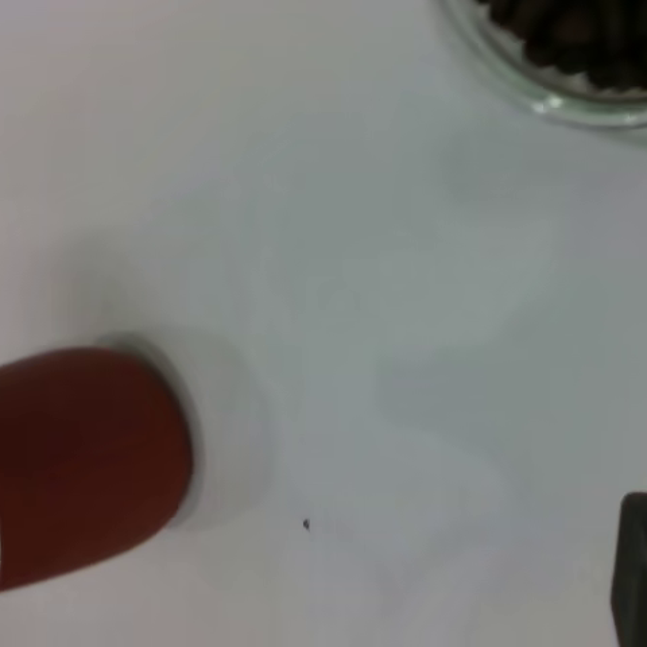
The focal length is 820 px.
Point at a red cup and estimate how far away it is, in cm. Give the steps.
Pixel: (76, 445)
Edges: (76, 349), (76, 568)
Size in pixels = 568 - 349 = 219 px
Physical size: about 8.8 cm
Distance = focal length * physical size / size in pixels = 820 * 8.8 / 219 = 32.9 cm
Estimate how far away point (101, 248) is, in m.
0.369
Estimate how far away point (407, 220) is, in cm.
26.5
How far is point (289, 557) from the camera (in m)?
0.331
